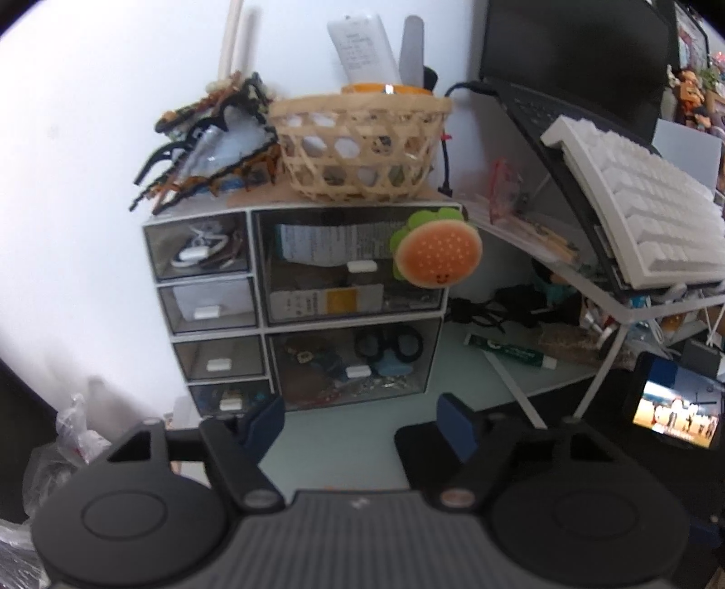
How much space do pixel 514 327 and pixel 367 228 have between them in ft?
0.950

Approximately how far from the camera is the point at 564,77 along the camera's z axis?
9.74 inches

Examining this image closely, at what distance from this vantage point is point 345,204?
0.664ft

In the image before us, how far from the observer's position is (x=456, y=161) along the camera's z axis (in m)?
0.355

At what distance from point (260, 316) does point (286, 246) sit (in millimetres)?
55

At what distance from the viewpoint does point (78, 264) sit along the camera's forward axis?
311mm

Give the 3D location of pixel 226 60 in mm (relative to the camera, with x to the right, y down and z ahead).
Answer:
(-117, -227, 209)

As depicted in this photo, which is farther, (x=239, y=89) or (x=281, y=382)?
(x=281, y=382)

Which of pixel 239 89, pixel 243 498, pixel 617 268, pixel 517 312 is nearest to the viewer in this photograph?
pixel 243 498

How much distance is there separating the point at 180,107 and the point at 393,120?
25.3 cm

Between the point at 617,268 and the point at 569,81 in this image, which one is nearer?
the point at 617,268

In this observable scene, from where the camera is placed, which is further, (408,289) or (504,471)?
(408,289)

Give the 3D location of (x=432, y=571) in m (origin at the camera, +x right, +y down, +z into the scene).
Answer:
(0.011, 0.039, 0.040)

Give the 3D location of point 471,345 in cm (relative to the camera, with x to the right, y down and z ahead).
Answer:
(13.3, 3.1, 38.6)

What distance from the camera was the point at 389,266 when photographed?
9.64 inches

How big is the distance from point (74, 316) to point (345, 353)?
40.0 centimetres

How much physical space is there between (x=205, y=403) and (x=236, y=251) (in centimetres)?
14.6

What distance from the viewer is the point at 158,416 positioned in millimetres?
469

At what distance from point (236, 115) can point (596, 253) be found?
273mm

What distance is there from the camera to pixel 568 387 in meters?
0.322

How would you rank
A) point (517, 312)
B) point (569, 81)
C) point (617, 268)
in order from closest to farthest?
point (617, 268)
point (569, 81)
point (517, 312)

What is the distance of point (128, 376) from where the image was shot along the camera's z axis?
1.365ft

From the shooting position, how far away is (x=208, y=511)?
0.053 m
